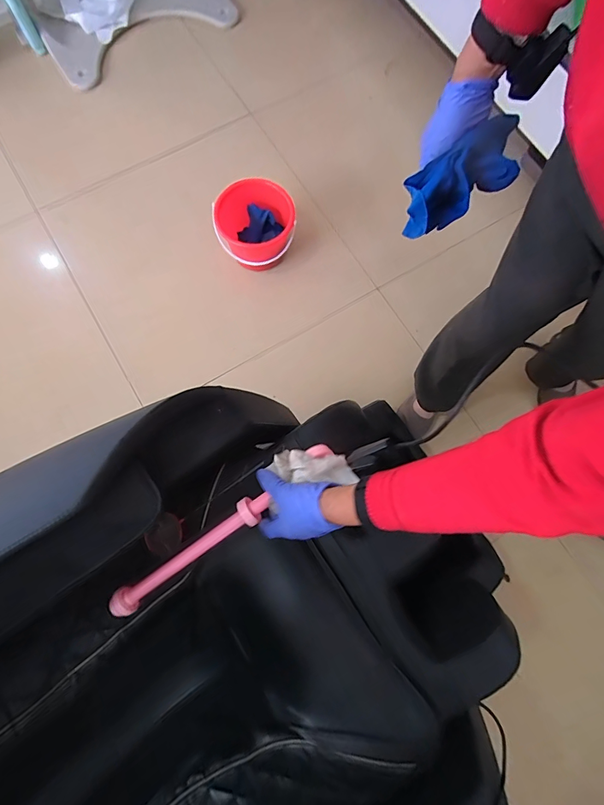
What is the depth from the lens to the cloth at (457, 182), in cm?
56.5
